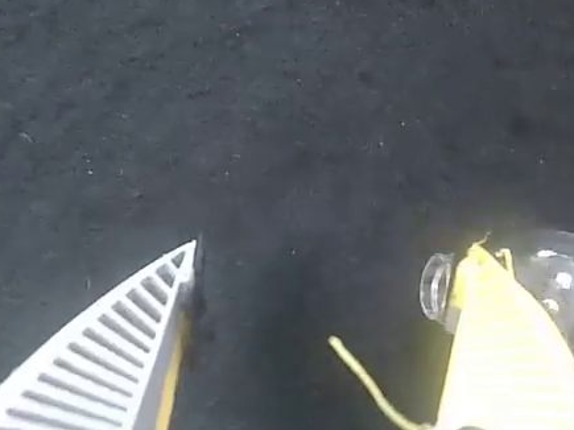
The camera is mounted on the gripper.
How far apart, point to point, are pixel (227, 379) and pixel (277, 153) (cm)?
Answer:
6.6 centimetres
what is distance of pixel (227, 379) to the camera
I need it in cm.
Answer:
16.6 centimetres
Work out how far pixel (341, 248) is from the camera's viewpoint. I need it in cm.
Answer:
17.8 centimetres
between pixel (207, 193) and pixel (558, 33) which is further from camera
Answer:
pixel (558, 33)
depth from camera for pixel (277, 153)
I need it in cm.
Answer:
17.9 centimetres
